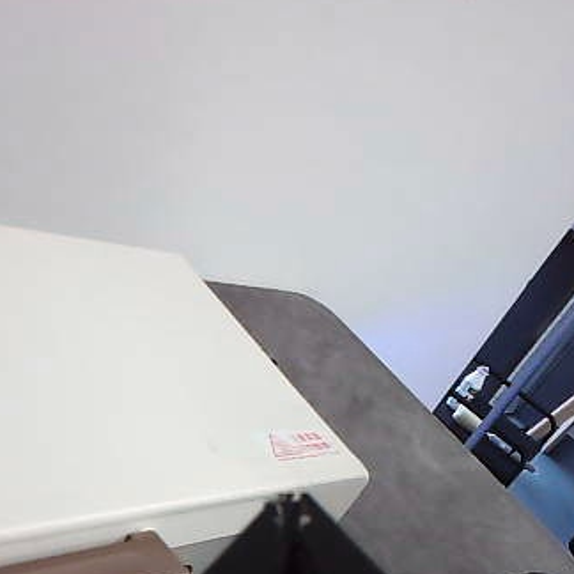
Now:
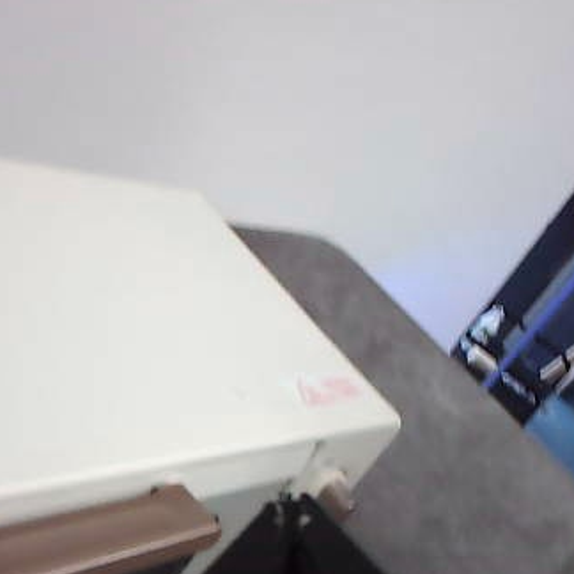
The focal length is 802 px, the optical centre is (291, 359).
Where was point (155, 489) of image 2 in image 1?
[128, 537]
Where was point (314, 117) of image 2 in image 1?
[298, 183]
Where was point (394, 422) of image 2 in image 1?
[364, 476]
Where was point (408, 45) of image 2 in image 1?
[387, 116]
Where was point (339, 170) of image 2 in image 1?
[322, 233]
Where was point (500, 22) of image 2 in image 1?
[475, 94]
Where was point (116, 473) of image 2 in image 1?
[92, 520]
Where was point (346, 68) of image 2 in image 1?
[328, 137]
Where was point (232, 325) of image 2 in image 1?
[209, 381]
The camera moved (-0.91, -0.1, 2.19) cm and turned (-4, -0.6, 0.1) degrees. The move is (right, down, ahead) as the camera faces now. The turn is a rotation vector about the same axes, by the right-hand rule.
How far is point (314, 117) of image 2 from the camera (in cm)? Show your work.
Match in image 1: (298, 183)
Lens distortion: small
Corrected for the turn = (298, 183) rotated by (4, 0.6, -0.1) degrees = (306, 123)
Parallax in x = 306 − 314 = -8 px, too small to triangulate
Estimated depth ≈ 92.8 cm
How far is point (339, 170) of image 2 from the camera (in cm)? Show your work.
Match in image 1: (322, 233)
Lens distortion: small
Corrected for the turn = (322, 233) rotated by (4, 0.6, -0.1) degrees = (331, 175)
Parallax in x = 331 − 339 = -8 px, too small to triangulate
Estimated depth ≈ 102.4 cm
